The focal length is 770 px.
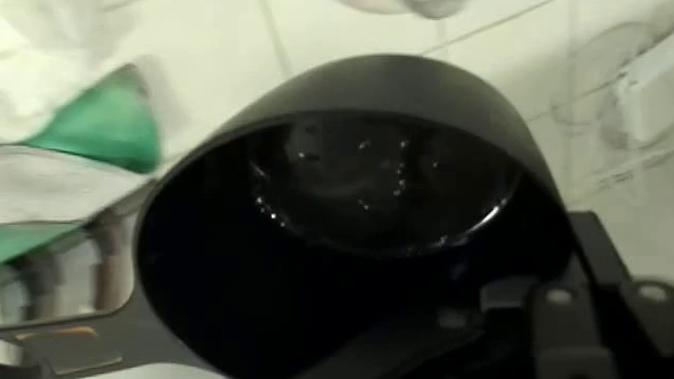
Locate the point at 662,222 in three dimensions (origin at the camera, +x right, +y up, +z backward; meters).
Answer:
(0.314, -0.032, -0.713)

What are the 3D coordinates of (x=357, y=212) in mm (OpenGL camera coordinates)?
(6, -6, -200)

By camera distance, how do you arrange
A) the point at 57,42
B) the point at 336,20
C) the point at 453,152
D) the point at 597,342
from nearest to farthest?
the point at 597,342 → the point at 453,152 → the point at 57,42 → the point at 336,20

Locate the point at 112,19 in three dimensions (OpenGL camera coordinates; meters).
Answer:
(-0.120, 0.092, -0.432)

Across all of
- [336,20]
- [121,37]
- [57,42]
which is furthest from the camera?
[336,20]

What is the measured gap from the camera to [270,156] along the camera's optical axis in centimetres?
19.3

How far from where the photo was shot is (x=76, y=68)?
0.406 meters

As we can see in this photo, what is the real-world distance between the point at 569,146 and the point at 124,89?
1.338ft

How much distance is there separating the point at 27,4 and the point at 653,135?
526 millimetres

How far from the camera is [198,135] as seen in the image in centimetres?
50.7

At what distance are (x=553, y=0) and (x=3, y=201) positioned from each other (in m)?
0.390

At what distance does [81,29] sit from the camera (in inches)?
15.58

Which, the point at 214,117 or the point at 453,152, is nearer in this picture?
the point at 453,152

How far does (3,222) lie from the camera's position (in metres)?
0.453

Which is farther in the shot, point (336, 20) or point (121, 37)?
point (336, 20)

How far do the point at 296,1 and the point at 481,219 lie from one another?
0.304 metres

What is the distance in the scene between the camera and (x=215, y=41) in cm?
46.6

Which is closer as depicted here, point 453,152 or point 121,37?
point 453,152

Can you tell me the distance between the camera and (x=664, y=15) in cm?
62.1

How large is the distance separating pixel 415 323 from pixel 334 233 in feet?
0.284

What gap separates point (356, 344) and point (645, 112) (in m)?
0.601

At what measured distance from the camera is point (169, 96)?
477mm

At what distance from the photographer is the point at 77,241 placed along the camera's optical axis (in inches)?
18.73
